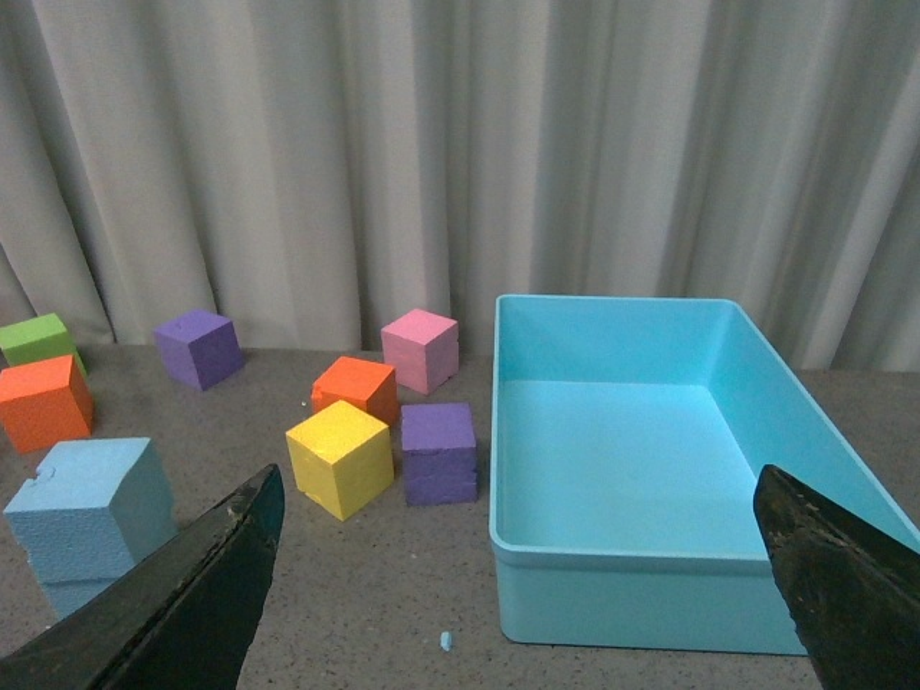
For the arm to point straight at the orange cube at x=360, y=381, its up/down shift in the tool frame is 0.22 meters down.
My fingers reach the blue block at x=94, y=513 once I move 0.22 meters left, 0.17 meters down and 0.16 meters forward.
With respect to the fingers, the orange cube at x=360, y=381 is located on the left.
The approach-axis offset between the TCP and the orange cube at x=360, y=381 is 0.37 meters.
